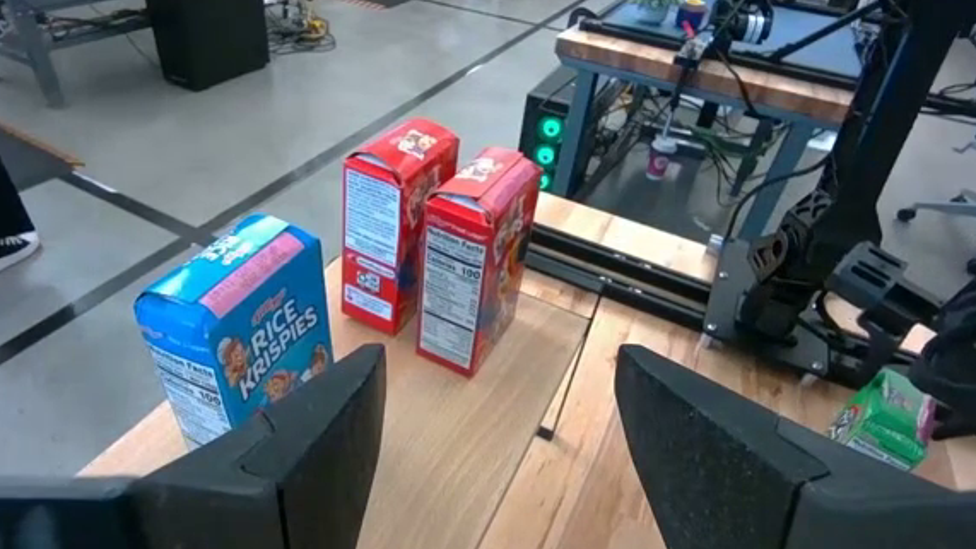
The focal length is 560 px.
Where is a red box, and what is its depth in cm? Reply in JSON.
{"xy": [407, 161], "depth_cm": 31.2}
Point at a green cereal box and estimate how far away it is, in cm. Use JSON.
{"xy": [882, 425], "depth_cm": 39.0}
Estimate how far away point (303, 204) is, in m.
2.325
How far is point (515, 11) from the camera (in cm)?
504.9
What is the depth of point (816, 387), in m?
0.575
